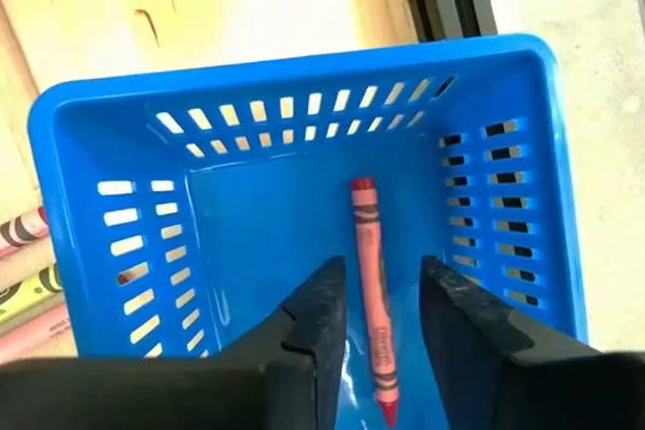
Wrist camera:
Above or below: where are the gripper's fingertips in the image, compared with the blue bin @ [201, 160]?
Below

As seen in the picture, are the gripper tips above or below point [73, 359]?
Above

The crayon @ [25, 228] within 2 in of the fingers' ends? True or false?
False

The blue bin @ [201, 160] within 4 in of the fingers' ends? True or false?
True

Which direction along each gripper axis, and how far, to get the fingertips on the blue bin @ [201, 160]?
2.4 in to the left, 1.1 in up and 1.0 in forward

